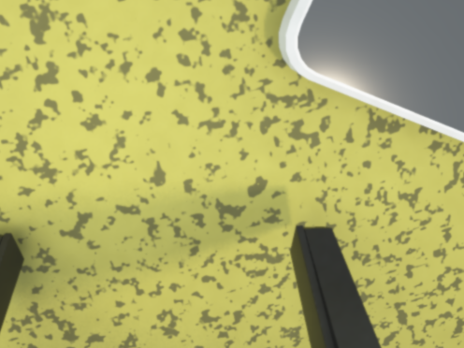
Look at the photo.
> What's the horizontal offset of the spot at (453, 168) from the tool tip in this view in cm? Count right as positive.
8
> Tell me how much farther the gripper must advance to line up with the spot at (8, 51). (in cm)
2
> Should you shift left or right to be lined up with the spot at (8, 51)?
left
